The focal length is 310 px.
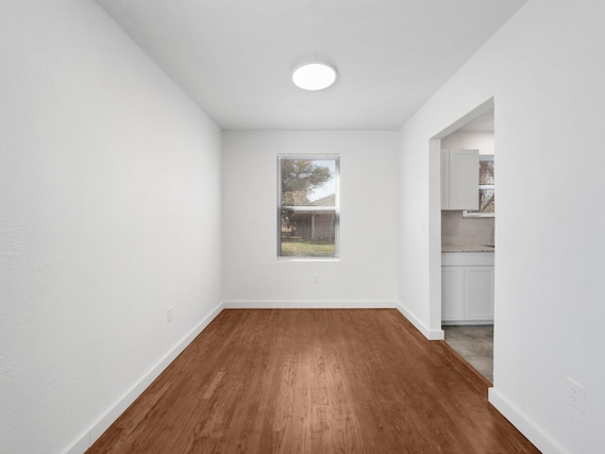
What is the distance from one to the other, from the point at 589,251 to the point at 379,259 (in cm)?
305

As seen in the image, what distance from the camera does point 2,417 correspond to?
124 centimetres

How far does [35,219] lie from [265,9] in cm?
166

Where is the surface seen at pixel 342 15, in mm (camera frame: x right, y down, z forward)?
(252, -1313, 1915)

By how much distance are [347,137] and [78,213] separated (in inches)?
138

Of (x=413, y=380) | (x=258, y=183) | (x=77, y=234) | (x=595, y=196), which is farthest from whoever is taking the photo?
(x=258, y=183)

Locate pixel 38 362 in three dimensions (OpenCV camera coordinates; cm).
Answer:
(-119, 61, 142)

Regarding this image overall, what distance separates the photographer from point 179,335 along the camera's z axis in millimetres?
2969

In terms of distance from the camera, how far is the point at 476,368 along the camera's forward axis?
2.61 m

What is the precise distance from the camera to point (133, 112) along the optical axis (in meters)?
2.20

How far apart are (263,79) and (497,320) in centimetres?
268

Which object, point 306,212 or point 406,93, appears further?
point 306,212

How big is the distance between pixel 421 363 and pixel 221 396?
1.69 m

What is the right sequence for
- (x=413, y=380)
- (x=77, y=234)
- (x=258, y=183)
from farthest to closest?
1. (x=258, y=183)
2. (x=413, y=380)
3. (x=77, y=234)

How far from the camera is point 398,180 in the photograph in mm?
4350

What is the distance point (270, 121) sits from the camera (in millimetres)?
4009

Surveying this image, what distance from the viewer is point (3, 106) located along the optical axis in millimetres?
1271

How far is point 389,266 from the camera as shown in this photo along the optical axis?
4.40 meters

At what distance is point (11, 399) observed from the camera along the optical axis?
4.20ft

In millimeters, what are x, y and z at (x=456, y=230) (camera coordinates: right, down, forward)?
(2158, 44, 4287)

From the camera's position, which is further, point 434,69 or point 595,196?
point 434,69

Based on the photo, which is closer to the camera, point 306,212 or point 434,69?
point 434,69

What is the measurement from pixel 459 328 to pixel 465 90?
102 inches
